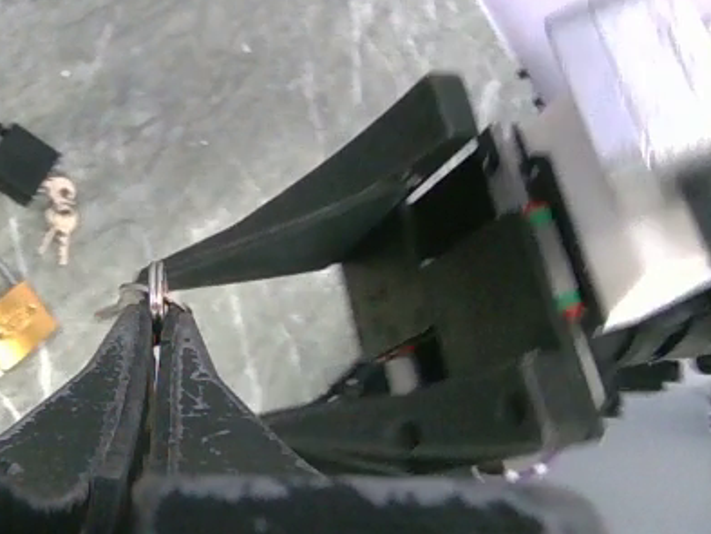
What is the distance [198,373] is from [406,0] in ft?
1.888

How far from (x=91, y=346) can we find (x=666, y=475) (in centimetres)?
54.9

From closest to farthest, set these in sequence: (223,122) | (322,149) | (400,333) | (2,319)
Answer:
(400,333), (2,319), (223,122), (322,149)

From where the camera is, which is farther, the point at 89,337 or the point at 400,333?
the point at 89,337

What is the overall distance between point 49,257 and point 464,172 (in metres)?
0.252

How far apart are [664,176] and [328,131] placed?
0.400m

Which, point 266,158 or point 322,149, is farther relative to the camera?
point 322,149

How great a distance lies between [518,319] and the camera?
0.706 feet

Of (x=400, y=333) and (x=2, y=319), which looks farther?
(x=2, y=319)

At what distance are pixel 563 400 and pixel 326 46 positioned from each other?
1.379 feet

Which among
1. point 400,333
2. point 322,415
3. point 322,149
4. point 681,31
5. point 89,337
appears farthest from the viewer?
point 322,149

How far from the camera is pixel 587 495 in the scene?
0.672 meters

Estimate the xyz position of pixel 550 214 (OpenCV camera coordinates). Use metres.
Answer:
(0.048, -0.014, 0.213)

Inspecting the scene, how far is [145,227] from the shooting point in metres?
0.442

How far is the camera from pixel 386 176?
0.756ft

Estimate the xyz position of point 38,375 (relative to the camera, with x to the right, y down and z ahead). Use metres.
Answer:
(-0.164, 0.057, 0.385)

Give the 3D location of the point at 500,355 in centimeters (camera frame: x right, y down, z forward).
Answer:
(3.7, 2.3, 22.2)

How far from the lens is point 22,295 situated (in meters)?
0.377

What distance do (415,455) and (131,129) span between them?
0.300 metres

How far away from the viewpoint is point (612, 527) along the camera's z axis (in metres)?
0.686

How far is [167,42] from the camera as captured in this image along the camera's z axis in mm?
472

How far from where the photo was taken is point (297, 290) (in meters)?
0.510

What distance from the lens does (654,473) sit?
0.738 meters
